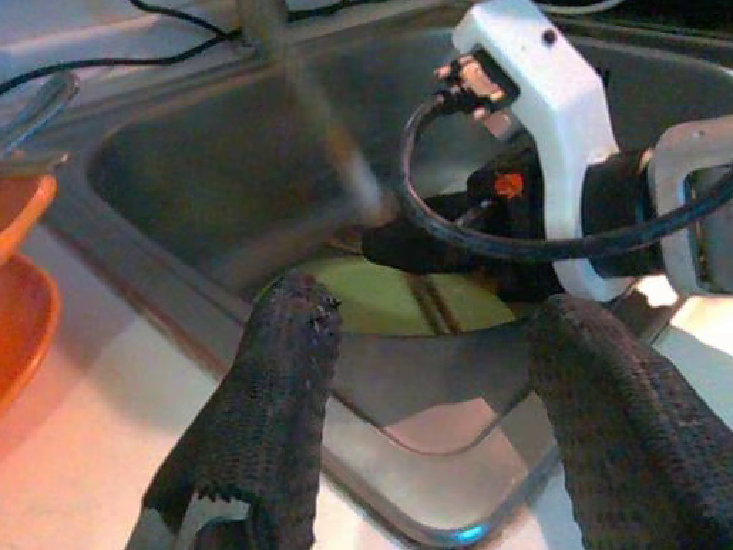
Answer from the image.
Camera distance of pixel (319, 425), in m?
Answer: About 0.084 m
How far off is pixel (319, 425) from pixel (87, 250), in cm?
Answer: About 24.1 cm
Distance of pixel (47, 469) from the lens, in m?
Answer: About 0.185 m
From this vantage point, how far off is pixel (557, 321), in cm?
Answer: About 9.3 cm
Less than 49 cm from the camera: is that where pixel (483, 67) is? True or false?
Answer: True
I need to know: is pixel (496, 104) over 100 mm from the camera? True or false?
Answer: True
